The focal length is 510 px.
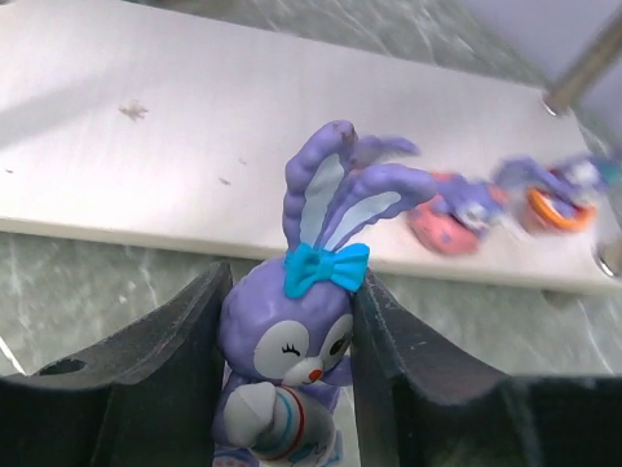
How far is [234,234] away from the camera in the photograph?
0.990ft

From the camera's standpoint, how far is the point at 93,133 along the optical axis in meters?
0.311

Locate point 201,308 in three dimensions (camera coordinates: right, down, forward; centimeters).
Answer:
(-2.3, 1.5, 10.6)

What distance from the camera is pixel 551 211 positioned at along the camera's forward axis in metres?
0.320

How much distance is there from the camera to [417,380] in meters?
0.067

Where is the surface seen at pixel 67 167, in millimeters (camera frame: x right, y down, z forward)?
(-143, -39, 295)

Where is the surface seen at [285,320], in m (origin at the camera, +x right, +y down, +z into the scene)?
(-0.006, 0.019, 0.114)

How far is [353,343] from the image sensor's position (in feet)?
0.394

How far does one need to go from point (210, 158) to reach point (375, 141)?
0.396 ft

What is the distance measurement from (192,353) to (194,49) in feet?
1.067

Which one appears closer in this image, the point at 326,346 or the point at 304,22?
the point at 326,346

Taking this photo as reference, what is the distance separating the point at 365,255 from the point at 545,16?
0.613m

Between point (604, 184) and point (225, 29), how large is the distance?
0.953 feet

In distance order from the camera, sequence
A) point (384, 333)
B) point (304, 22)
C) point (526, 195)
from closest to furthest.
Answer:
point (384, 333), point (526, 195), point (304, 22)

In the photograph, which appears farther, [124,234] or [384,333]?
[124,234]

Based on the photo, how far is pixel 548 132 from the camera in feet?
1.415

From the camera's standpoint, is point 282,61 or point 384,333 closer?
point 384,333

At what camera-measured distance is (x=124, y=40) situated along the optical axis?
357mm

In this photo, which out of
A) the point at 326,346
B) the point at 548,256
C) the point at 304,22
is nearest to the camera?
the point at 326,346

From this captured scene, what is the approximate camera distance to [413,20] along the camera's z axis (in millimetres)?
577

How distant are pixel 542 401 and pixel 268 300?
0.085 meters

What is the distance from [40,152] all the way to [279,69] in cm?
18.0

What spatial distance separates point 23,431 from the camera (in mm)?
46
